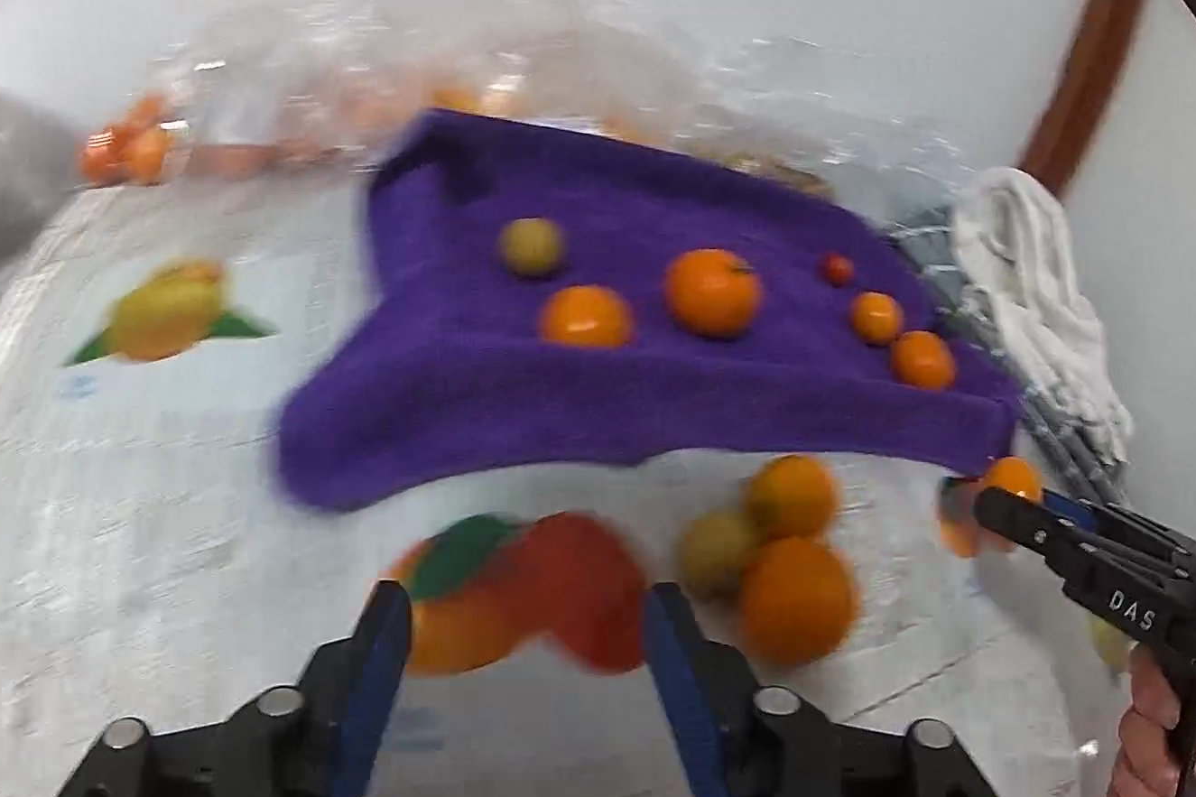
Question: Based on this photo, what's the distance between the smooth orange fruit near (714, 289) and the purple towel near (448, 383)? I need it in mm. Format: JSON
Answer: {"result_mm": 129}

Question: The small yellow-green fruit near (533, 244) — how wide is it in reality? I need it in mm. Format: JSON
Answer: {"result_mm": 28}

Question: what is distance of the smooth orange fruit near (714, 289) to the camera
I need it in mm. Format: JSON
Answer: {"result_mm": 219}

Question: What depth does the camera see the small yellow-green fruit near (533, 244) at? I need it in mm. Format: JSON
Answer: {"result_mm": 225}

